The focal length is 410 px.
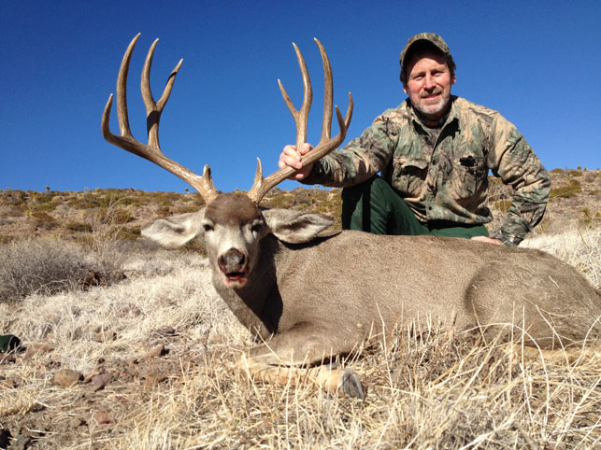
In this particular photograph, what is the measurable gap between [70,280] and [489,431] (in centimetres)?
764

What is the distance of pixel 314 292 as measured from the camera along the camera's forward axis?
3508 millimetres

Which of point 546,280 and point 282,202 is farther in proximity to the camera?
point 282,202

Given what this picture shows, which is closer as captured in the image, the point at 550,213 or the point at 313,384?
the point at 313,384

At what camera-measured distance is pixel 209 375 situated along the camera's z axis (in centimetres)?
274

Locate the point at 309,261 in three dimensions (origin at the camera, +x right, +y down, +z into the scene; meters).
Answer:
(0.09, 0.34, 3.77)

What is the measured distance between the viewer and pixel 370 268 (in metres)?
3.66

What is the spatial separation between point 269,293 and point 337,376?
1.25 m

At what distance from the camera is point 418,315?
3412 mm

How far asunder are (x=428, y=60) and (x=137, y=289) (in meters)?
5.48

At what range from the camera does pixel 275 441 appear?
1.93 m

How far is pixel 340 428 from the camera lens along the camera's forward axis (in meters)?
1.98

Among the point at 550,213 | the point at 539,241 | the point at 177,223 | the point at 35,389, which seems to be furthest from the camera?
the point at 550,213

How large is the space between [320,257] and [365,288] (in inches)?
20.6

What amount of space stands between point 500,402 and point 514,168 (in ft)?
12.3

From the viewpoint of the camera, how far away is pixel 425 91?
17.2ft

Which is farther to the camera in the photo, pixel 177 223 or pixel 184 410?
pixel 177 223

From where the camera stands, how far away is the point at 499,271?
3490 mm

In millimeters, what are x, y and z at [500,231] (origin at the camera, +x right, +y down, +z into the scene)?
(2462, 75, 5078)

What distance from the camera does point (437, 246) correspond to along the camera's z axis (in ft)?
12.4

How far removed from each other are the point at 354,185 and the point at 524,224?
6.77 feet

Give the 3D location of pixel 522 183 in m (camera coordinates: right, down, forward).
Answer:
(2.74, -0.51, 5.10)

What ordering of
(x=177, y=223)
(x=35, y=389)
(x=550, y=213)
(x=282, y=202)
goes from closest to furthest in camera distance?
1. (x=35, y=389)
2. (x=177, y=223)
3. (x=550, y=213)
4. (x=282, y=202)
